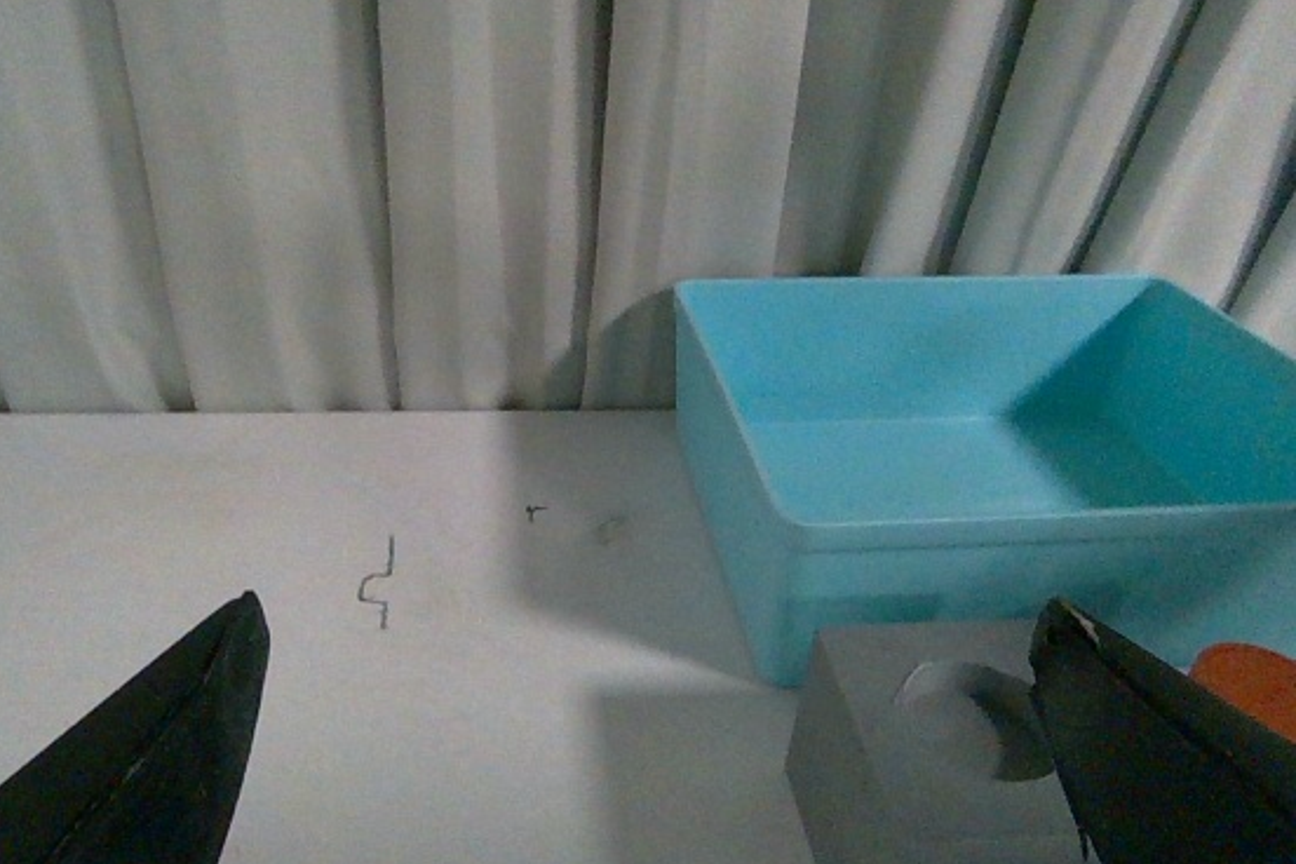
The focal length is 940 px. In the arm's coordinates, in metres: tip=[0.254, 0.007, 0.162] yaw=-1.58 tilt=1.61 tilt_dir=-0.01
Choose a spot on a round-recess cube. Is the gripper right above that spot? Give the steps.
Round-recess cube: at (921, 785)
Spot straight below the gripper: below the image
Offset right in the image ≈ 0.114 m
Offset up in the image ≈ 0.118 m
Image right, in the arm's axes = (cos(yaw), sin(yaw)) = (cos(-1.58), sin(-1.58)) = (-0.009, -1.000)
Image up, in the arm's axes = (-sin(yaw), cos(yaw)) = (1.000, -0.009)
Move = offset right · image right + offset up · image up = 0.114 · (-0.009, -1.000) + 0.118 · (1.000, -0.009) = (0.117, -0.115) m
New position = tip + move = (0.254, 0.007) + (0.117, -0.115) = (0.371, -0.108) m
Distance to move = √(0.117² + (-0.115)²) = 0.164 m
Lined up (within 0.02 m)? 0.164 ≥ 0.02, so no
